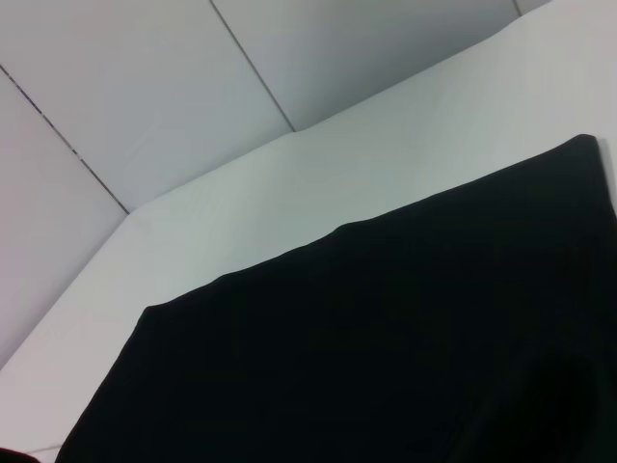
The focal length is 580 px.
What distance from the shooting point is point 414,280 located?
0.476 m

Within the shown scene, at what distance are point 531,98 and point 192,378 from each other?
449mm

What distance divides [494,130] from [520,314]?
0.286 meters

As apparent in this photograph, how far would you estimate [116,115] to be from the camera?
1063mm

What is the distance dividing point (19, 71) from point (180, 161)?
314mm

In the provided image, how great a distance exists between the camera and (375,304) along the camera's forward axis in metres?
0.480

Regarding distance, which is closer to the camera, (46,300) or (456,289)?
(456,289)

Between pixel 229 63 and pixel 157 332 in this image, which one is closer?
pixel 157 332

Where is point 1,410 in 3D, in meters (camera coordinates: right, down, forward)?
(-0.404, 0.229, 0.761)

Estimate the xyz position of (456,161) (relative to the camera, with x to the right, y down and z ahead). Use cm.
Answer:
(14.7, -7.4, 60.5)

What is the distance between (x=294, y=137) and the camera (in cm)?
99.8

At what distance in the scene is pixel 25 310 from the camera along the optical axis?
97.9cm

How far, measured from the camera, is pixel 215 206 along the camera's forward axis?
932 millimetres

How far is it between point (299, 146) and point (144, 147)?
0.331 m

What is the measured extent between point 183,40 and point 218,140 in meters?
0.185

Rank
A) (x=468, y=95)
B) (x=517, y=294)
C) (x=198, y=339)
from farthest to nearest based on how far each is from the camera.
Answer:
(x=468, y=95) → (x=198, y=339) → (x=517, y=294)

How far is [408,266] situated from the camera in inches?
19.51

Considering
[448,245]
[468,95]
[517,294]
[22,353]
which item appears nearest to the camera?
[517,294]

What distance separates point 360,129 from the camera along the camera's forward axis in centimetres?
84.6

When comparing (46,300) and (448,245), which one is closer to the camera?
(448,245)

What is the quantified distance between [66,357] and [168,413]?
321 mm

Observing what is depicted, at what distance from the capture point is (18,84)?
41.69 inches

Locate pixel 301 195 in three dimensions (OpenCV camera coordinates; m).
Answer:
(-0.017, -0.050, 0.770)
